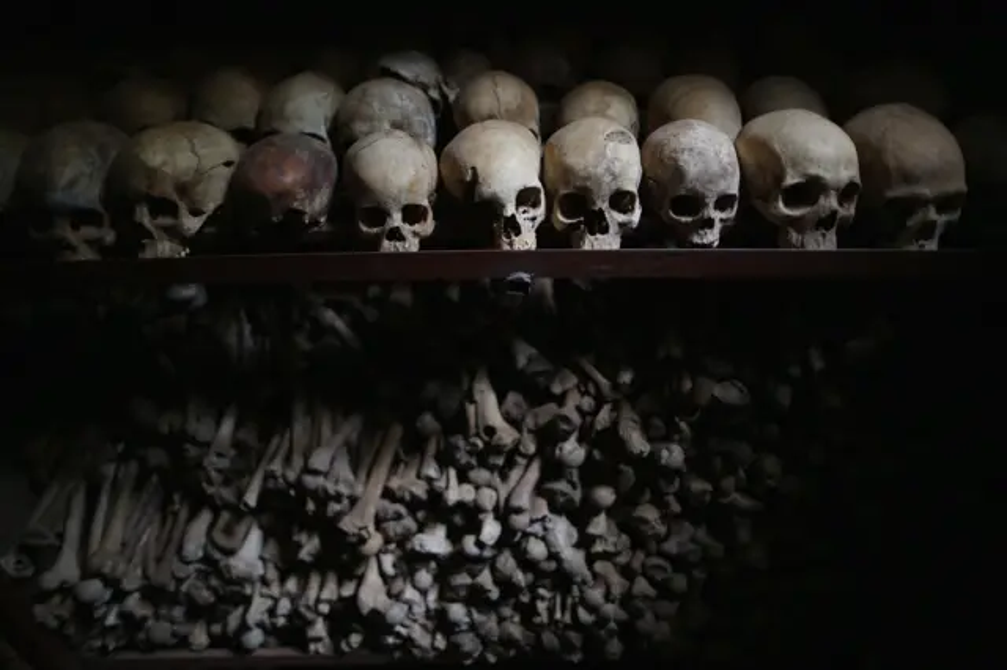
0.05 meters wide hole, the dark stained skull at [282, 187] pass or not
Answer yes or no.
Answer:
no
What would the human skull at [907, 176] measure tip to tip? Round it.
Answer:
0.2 meters
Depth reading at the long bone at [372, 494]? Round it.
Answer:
1.8 meters
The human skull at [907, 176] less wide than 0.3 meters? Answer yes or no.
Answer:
yes
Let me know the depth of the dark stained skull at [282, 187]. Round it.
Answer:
1.6 meters
